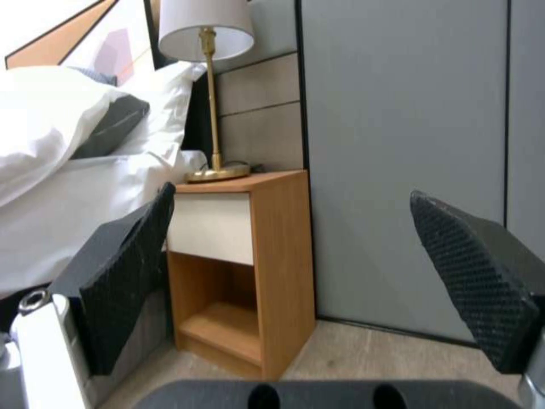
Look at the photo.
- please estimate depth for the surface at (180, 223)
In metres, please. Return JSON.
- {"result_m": 0.844}
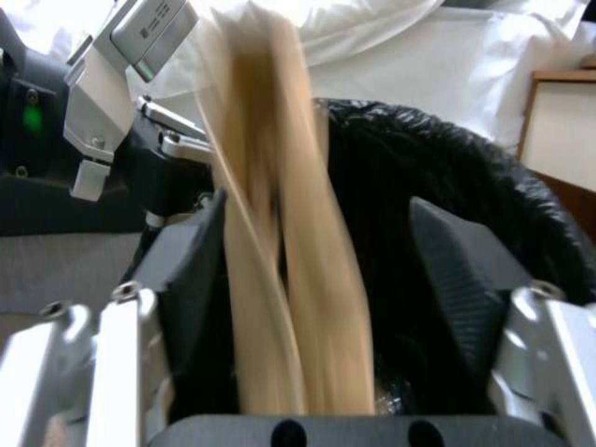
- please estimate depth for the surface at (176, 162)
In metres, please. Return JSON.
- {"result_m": 0.189}
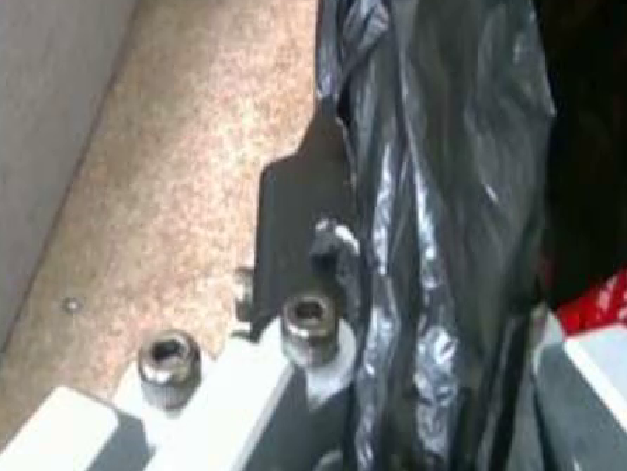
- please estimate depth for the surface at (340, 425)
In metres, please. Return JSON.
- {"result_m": 0.102}
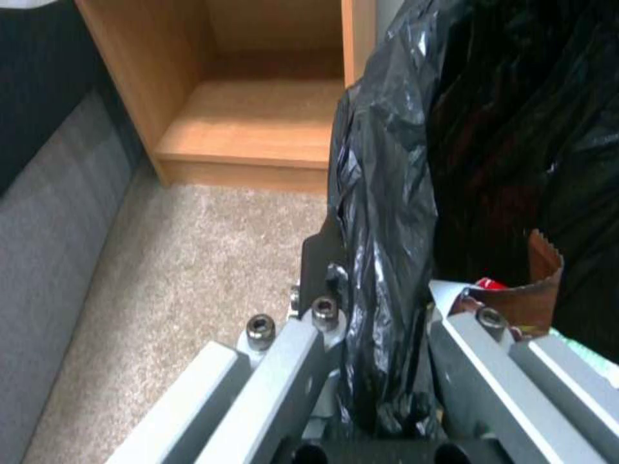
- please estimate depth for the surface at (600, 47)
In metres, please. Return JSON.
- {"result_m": 0.170}
